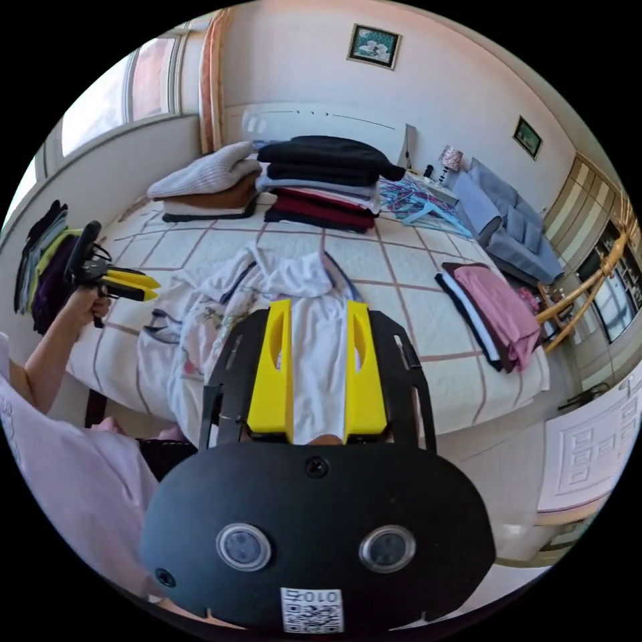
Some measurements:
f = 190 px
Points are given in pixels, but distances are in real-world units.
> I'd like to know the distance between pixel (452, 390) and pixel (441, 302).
Around 22.7 cm
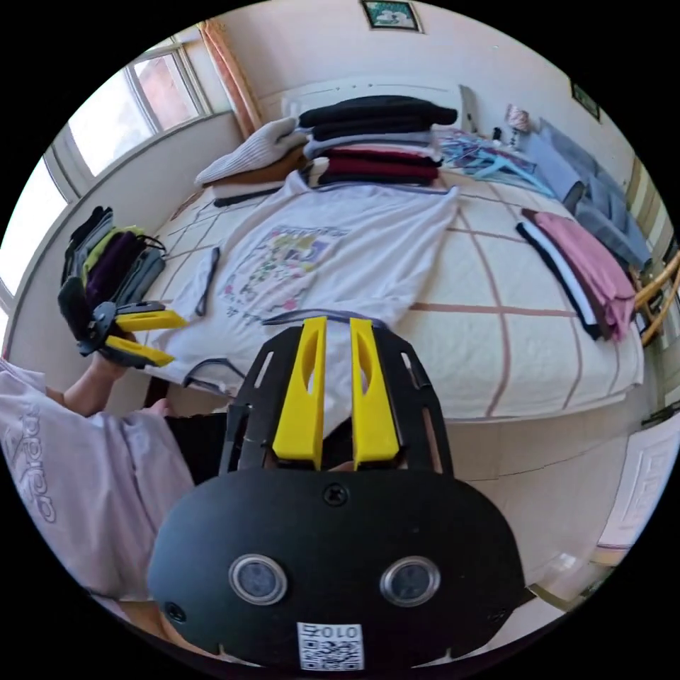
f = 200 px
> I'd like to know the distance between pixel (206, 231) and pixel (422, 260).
Around 66.2 cm
